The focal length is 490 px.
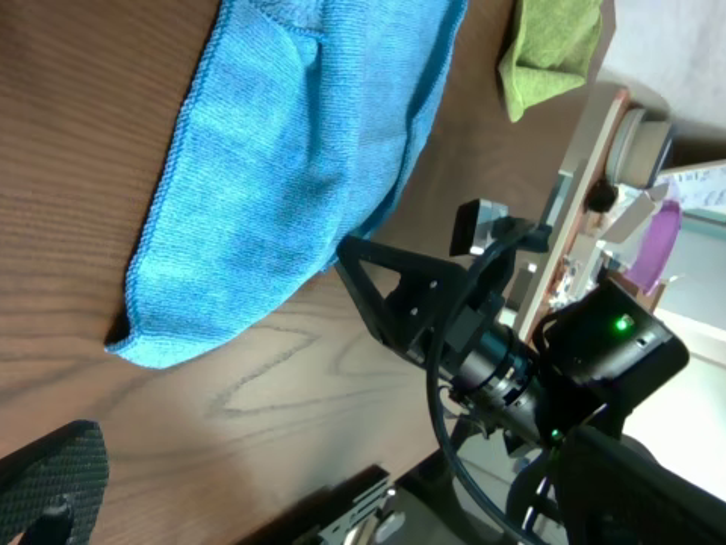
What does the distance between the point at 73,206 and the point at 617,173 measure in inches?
52.23

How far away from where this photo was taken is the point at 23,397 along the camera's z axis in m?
0.201

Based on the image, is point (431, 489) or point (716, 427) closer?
point (431, 489)

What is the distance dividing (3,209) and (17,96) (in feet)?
0.133

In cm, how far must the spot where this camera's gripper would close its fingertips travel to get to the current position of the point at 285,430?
33.8

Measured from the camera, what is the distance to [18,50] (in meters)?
0.155

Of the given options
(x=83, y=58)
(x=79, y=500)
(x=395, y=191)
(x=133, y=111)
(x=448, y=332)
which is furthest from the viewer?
(x=395, y=191)

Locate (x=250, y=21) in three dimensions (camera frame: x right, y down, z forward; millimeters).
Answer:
(-53, -118, 226)

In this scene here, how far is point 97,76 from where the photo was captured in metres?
0.179

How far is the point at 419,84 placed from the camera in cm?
36.2

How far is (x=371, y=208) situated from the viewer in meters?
0.345

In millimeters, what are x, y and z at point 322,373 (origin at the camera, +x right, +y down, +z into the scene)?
(-36, 89, 432)

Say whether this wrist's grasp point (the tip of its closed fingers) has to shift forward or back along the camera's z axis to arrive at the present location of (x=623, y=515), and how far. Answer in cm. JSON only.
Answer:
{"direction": "back", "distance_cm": 1.7}

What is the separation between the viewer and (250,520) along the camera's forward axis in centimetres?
42.1

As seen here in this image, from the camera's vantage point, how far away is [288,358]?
0.373m

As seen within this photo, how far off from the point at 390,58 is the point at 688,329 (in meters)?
3.418

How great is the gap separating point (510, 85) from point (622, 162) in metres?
0.904

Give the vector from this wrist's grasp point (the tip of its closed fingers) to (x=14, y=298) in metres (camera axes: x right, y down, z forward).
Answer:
(-0.129, -0.023, 0.088)

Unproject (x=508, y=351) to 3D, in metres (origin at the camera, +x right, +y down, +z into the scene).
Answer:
(0.094, 0.052, 0.326)

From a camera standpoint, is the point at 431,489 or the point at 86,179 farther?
the point at 431,489

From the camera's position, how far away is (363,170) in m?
0.318

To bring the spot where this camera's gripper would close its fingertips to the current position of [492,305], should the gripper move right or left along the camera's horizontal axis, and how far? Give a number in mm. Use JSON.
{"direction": "right", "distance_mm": 88}

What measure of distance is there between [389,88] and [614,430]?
0.256 meters

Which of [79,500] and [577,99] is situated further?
[577,99]

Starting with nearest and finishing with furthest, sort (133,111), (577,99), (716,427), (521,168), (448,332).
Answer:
1. (133,111)
2. (448,332)
3. (521,168)
4. (577,99)
5. (716,427)

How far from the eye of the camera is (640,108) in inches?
49.89

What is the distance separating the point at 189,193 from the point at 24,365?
0.341 ft
